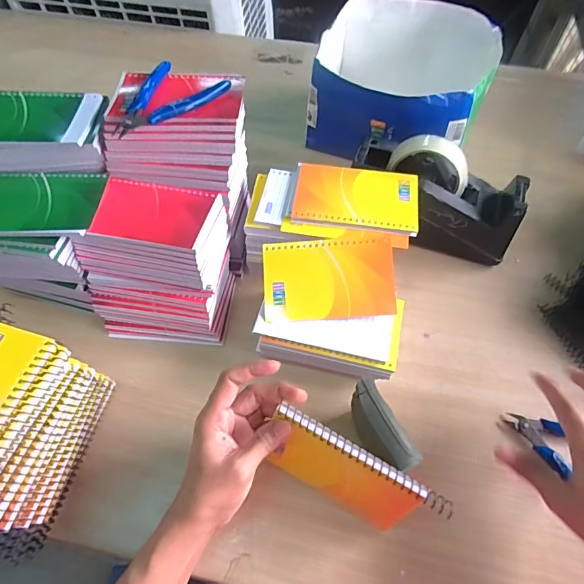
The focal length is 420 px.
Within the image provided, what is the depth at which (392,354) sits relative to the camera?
0.393m

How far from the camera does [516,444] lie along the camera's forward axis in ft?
1.319

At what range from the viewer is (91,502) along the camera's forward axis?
386 mm

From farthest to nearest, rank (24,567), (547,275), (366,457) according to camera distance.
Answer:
(24,567)
(547,275)
(366,457)

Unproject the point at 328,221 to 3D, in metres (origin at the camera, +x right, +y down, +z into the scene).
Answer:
(0.037, -0.073, 0.431)

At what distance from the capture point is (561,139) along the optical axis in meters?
0.661

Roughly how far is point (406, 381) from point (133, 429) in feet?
0.938

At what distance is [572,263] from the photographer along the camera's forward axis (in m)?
0.515

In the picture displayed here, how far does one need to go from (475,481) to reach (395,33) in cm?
61.4

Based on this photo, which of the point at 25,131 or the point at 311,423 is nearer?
the point at 311,423

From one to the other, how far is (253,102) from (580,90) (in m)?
0.590

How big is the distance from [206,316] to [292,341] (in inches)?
3.70

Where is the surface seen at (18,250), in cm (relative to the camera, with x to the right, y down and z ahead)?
(-26.3, -4.0, 40.0)

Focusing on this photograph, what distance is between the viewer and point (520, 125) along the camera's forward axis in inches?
26.83

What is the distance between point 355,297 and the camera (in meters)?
0.409

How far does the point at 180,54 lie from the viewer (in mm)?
755

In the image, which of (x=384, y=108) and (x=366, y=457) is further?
(x=384, y=108)

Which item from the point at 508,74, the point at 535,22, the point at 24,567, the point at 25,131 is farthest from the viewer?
the point at 535,22

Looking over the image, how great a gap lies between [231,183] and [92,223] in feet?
0.466

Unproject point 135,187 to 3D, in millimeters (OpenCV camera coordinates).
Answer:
(-161, -108, 428)

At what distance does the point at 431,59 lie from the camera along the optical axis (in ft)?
2.093

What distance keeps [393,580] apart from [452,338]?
243 mm

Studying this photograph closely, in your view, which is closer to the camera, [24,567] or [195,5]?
[195,5]
